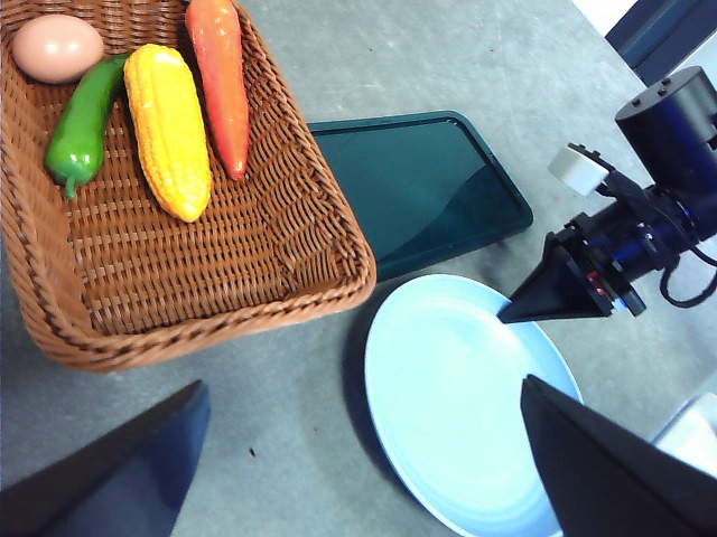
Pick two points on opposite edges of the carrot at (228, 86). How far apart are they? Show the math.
Physical size ~ 3.1 cm
Endpoints: (204, 92), (244, 83)
Size in the image = sqrt((244 - 204)**2 + (92 - 83)**2) = 41 px
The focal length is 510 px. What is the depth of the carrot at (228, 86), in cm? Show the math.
Distance = focal length * physical size / size in the image = 510 * 3.1 / 41 = 38.6 cm
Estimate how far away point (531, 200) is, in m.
0.577
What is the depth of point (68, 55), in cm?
34.6
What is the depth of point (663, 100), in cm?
33.1
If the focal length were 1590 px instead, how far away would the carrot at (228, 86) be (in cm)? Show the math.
Distance = focal length * physical size / size in the image = 1590 * 3.1 / 41 = 120.2 cm
